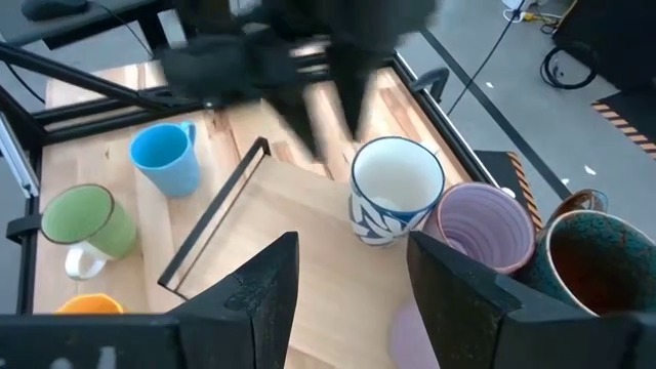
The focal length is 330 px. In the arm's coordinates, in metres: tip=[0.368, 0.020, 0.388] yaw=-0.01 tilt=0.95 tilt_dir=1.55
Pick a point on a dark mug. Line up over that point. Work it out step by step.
Dark mug: pixel (589, 251)
Going straight down, the gripper lands at: (330, 351)
Gap right in the picture ≈ 0.242 m
Gap up in the picture ≈ 0.077 m
Picture right, in the arm's axes = (cos(yaw), sin(yaw)) = (cos(-0.01), sin(-0.01)) = (1.000, -0.010)
Picture up, in the arm's axes = (-sin(yaw), cos(yaw)) = (0.010, 1.000)
Move = gap right × picture right + gap up × picture up = 0.242 × (1.000, -0.010) + 0.077 × (0.010, 1.000) = (0.243, 0.075) m
Target = tip + move = (0.368, 0.020) + (0.243, 0.075) = (0.611, 0.095) m
Distance to move = √(0.243² + 0.075²) = 0.254 m
Already lined up (within 0.02 m)? 0.254 ≥ 0.02, so no
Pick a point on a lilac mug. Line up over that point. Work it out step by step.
Lilac mug: pixel (482, 226)
Going straight down, the gripper lands at: (330, 351)
Gap right in the picture ≈ 0.153 m
Gap up in the picture ≈ 0.110 m
Picture right, in the arm's axes = (cos(yaw), sin(yaw)) = (cos(-0.01), sin(-0.01)) = (1.000, -0.010)
Picture up, in the arm's axes = (-sin(yaw), cos(yaw)) = (0.010, 1.000)
Move = gap right × picture right + gap up × picture up = 0.153 × (1.000, -0.010) + 0.110 × (0.010, 1.000) = (0.154, 0.108) m
Target = tip + move = (0.368, 0.020) + (0.154, 0.108) = (0.522, 0.128) m
Distance to move = √(0.154² + 0.108²) = 0.188 m
Already lined up (within 0.02 m)? 0.188 ≥ 0.02, so no
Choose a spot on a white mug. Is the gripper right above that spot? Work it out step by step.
White mug: pixel (392, 192)
Going straight down, the gripper lands at: (330, 351)
Gap right in the picture ≈ 0.052 m
Gap up in the picture ≈ 0.117 m
Picture right, in the arm's axes = (cos(yaw), sin(yaw)) = (cos(-0.01), sin(-0.01)) = (1.000, -0.010)
Picture up, in the arm's axes = (-sin(yaw), cos(yaw)) = (0.010, 1.000)
Move = gap right × picture right + gap up × picture up = 0.052 × (1.000, -0.010) + 0.117 × (0.010, 1.000) = (0.053, 0.116) m
Target = tip + move = (0.368, 0.020) + (0.053, 0.116) = (0.421, 0.136) m
Distance to move = √(0.053² + 0.116²) = 0.128 m
Lined up (within 0.02 m)? 0.128 ≥ 0.02, so no
